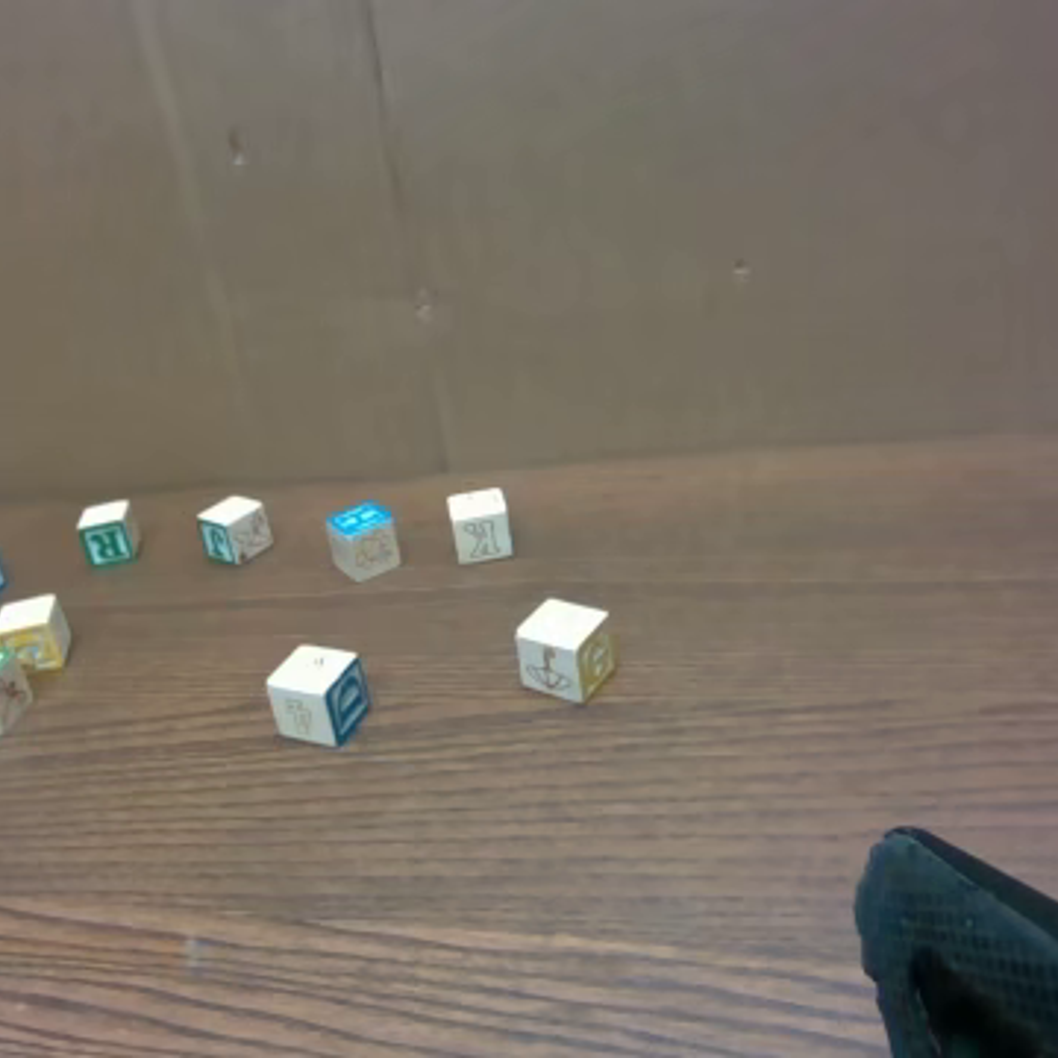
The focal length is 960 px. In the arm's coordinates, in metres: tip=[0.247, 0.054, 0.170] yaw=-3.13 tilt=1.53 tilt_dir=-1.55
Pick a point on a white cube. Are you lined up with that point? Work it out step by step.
White cube: at (568, 650)
Spot straight below the gripper: below the image
Error right in the image ≈ 0.038 m
Error up in the image ≈ 0.261 m
Image right, in the arm's axes = (cos(yaw), sin(yaw)) = (cos(-3.13), sin(-3.13)) = (-1.000, -0.012)
Image up, in the arm's axes = (-sin(yaw), cos(yaw)) = (0.012, -1.000)
Move = error right * image right + error up * image up = 0.038 * (-1.000, -0.012) + 0.261 * (0.012, -1.000) = (-0.035, -0.261) m
Goal = tip + move = (0.247, 0.054) + (-0.035, -0.261) = (0.212, -0.207) m
Distance to move = sqrt((-0.035)^2 + (-0.261)^2) = 0.263 m
Lined up (within 0.02 m)? 0.263 >= 0.02, so no
